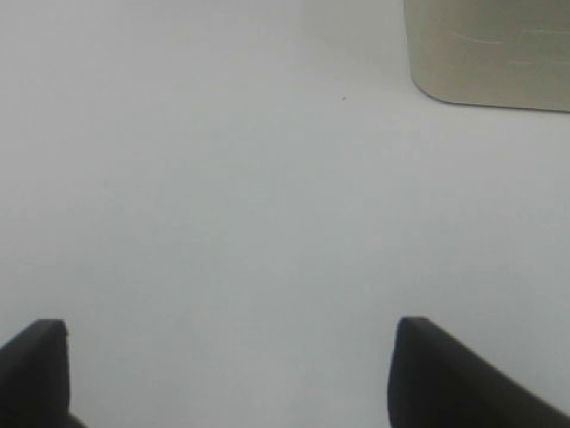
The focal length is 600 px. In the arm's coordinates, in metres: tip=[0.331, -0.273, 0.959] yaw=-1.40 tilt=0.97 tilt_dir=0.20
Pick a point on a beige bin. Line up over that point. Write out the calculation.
Beige bin: at (504, 23)
Spot straight below the gripper: below the image
Error right in the image ≈ 0.174 m
Error up in the image ≈ 0.270 m
Image right, in the arm's axes = (cos(yaw), sin(yaw)) = (cos(-1.40), sin(-1.40)) = (0.170, -0.985)
Image up, in the arm's axes = (-sin(yaw), cos(yaw)) = (0.985, 0.170)
Move = error right × image right + error up × image up = 0.174 × (0.170, -0.985) + 0.270 × (0.985, 0.170) = (0.296, -0.125) m
Goal = tip + move = (0.331, -0.273) + (0.296, -0.125) = (0.627, -0.398) m
Distance to move = √(0.296² + (-0.125)²) = 0.321 m
Already lined up (within 0.02 m)? 0.321 ≥ 0.02, so no
